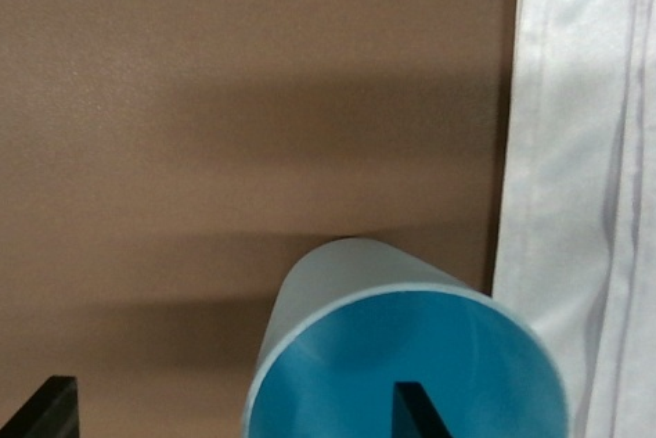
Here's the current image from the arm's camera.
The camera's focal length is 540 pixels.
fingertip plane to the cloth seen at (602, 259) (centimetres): 4
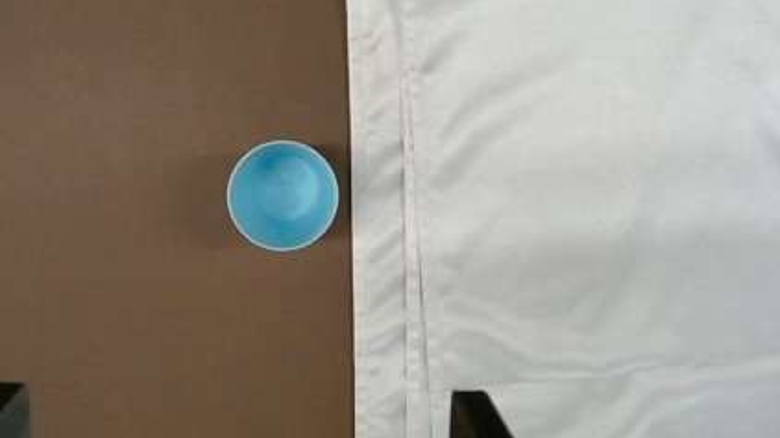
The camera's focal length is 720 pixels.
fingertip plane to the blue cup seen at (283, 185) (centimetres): 40
